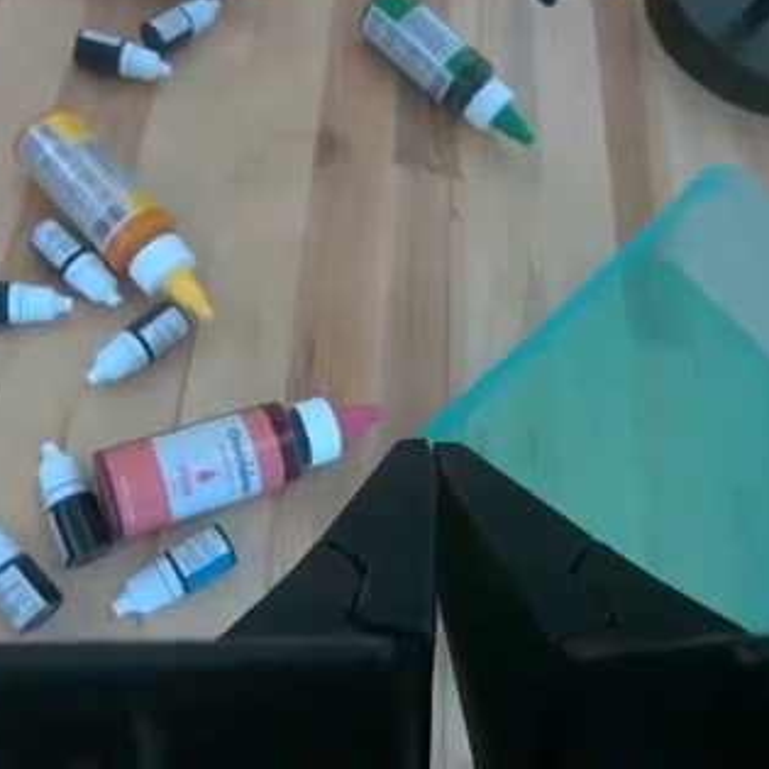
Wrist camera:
To start with the leftmost of the two items in the image, which should the arm pick up, the pink-capped red bottle near 174,474 or the white cap near 316,413? -> the pink-capped red bottle
If the camera swivels sideways, in which direction, left or right, does the pink-capped red bottle near 174,474 get centred before it is lost? -> left
Is there more horizontal room between the translucent green square tray near 723,350 and the left edge of the photo than between it and the right edge? -> yes
Moving sideways at a steady speed, the translucent green square tray near 723,350 would exit the picture slowest by heading which way, left or right? -> left
